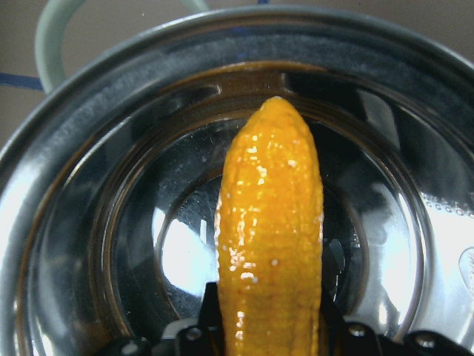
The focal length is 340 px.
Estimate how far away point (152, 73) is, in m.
0.15
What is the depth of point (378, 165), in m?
0.20
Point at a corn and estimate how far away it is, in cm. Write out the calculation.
Location: (269, 213)
Edges: (215, 226), (321, 226)
Size in the image = 321 - 215 = 106 px
True size: about 4.3 cm
Depth = focal length * true size / size in the image = 340 * 4.3 / 106 = 13.8 cm
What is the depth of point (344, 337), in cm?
10.9
